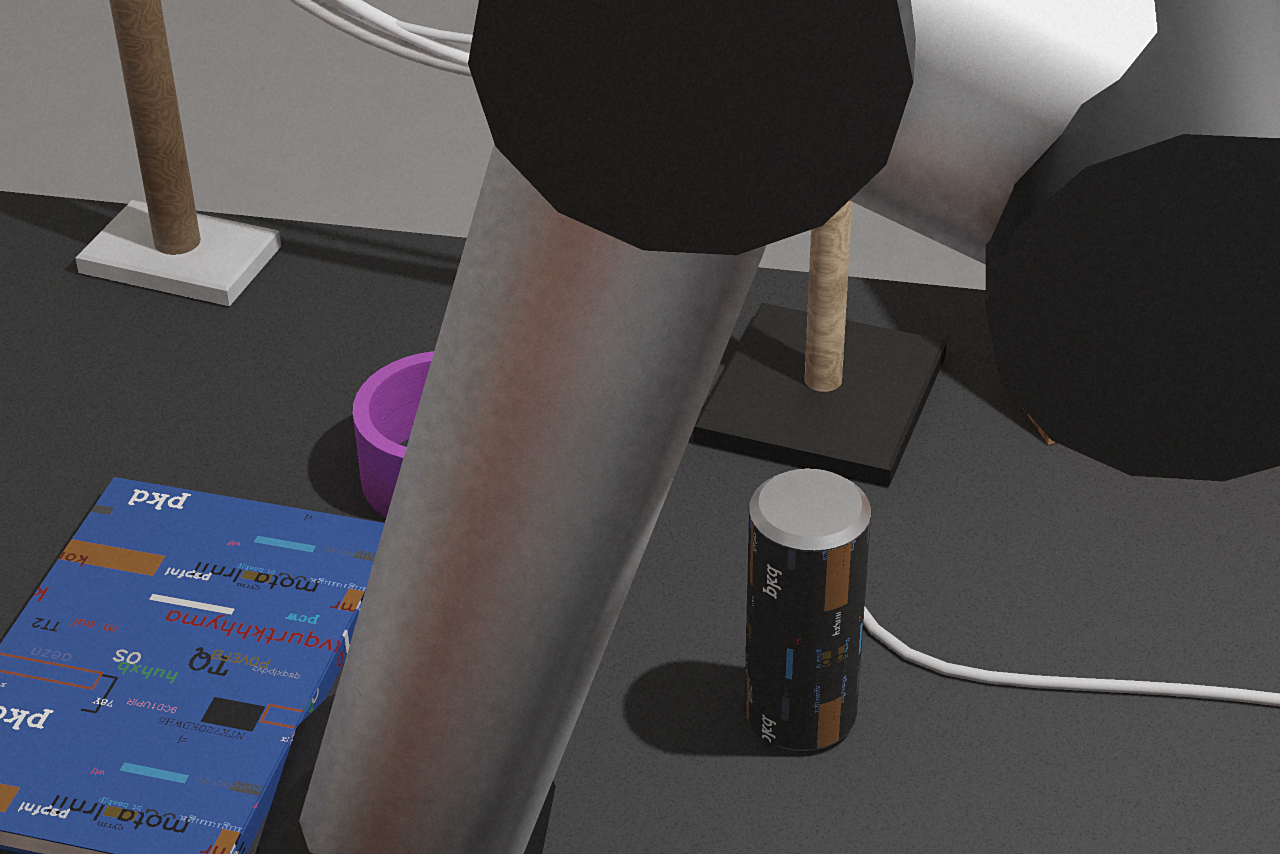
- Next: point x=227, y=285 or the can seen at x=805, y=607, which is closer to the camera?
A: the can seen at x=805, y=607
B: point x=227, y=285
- A: the can seen at x=805, y=607
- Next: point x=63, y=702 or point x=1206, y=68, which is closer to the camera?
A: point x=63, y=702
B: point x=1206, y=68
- B: point x=1206, y=68
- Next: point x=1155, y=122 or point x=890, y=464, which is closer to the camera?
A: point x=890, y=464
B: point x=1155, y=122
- B: point x=1155, y=122
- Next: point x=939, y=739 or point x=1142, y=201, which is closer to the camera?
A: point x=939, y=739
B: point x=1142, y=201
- B: point x=1142, y=201
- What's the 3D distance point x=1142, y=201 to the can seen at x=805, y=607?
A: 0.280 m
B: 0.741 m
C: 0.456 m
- C: 0.456 m
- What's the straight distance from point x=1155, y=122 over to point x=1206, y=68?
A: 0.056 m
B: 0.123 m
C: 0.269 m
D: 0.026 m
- D: 0.026 m
